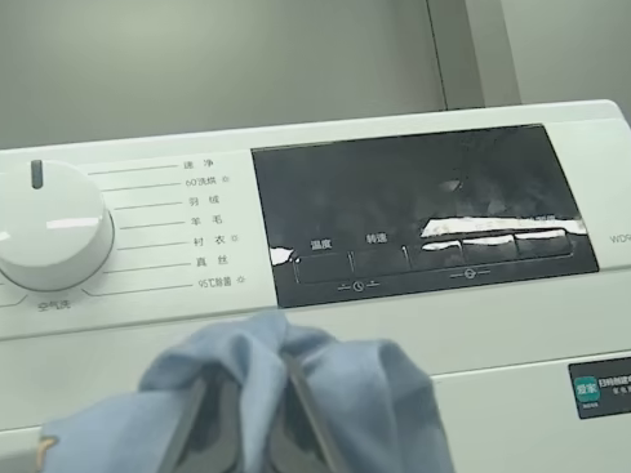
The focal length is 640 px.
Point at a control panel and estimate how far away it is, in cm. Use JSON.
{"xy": [429, 213], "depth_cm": 30.6}
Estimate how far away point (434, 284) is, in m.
0.295
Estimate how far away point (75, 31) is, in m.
1.267
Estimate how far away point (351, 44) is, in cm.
130.7
